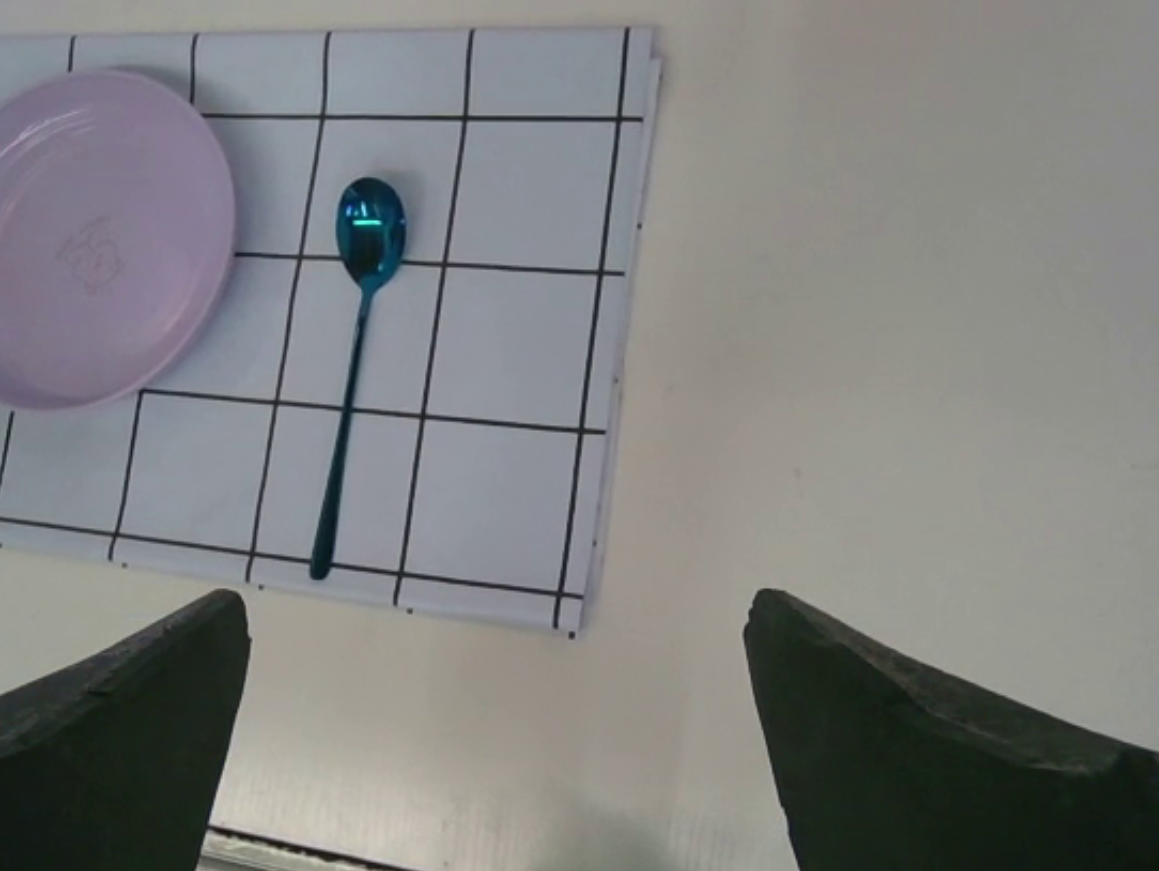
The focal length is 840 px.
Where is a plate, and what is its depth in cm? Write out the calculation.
Pixel: (78, 234)
Endpoints: (76, 73), (76, 405)
Apparent span = 405 - 73 = 332 px
True span ~ 19.2 cm
Distance from the camera = focal length * true span / apparent span = 840 * 19.2 / 332 = 48.6 cm
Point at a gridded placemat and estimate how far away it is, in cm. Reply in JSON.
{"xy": [510, 135], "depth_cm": 44.1}
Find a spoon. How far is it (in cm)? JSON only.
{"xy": [373, 232], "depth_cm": 42.2}
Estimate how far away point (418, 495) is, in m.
0.429
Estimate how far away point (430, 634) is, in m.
0.420
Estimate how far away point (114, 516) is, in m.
0.461
